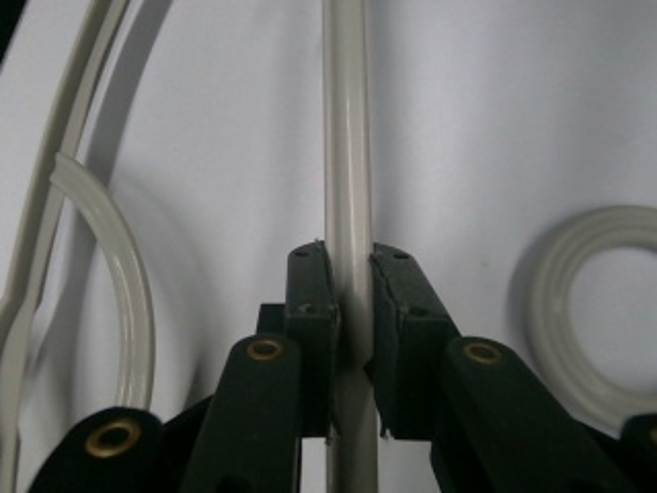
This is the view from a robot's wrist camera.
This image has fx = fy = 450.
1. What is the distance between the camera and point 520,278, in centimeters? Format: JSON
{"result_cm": 13.7}
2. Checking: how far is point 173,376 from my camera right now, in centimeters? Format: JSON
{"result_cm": 13.0}
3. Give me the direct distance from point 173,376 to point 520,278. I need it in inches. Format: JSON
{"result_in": 4.2}
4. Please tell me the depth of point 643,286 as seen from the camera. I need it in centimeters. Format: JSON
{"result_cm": 13.8}
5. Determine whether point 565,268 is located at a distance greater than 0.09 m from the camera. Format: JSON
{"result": true}
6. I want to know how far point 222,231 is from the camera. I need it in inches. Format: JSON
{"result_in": 5.5}
